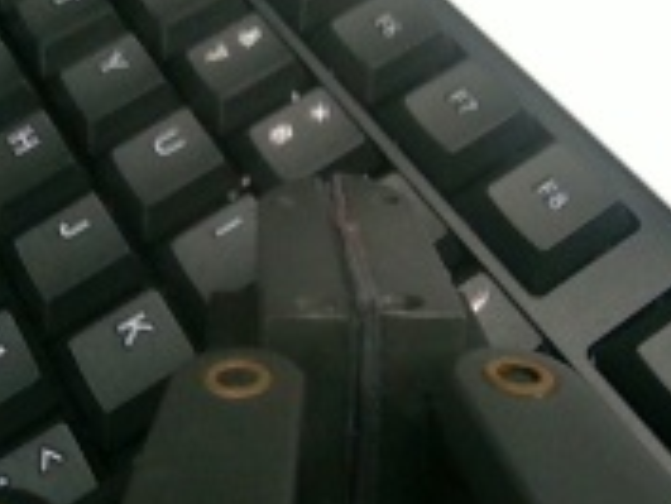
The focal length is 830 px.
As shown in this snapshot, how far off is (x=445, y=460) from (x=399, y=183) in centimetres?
5.4

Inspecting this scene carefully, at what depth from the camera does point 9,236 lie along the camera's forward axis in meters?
0.119

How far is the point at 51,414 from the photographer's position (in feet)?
0.354

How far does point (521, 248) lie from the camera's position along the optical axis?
0.377 ft

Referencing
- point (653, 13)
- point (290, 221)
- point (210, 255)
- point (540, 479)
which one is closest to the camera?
point (540, 479)

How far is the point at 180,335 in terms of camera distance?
0.110 meters

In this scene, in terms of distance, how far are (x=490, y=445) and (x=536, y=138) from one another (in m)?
0.069

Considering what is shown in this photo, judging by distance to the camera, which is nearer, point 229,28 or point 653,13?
point 229,28

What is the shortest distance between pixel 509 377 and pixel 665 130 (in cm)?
9.4

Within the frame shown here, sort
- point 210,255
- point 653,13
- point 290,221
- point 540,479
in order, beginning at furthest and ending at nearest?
1. point 653,13
2. point 210,255
3. point 290,221
4. point 540,479

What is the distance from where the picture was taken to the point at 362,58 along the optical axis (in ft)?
0.421

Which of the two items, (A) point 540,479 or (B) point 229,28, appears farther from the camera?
(B) point 229,28

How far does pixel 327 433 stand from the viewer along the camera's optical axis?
3.00 inches

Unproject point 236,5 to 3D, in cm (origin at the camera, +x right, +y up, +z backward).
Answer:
(-1.7, 4.2, -13.6)

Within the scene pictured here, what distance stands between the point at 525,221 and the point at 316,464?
0.174 ft

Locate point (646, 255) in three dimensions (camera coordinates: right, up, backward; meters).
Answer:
(0.041, 0.000, -0.116)

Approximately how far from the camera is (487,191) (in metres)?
0.117

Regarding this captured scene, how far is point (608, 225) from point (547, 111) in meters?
0.020

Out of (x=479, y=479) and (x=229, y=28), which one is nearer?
(x=479, y=479)

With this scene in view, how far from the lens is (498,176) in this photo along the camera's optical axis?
4.72 inches

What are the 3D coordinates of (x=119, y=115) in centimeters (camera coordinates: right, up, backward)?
(-3.4, 2.2, -12.7)

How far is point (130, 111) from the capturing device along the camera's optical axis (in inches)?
5.01

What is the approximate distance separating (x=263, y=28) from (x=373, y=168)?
0.031m
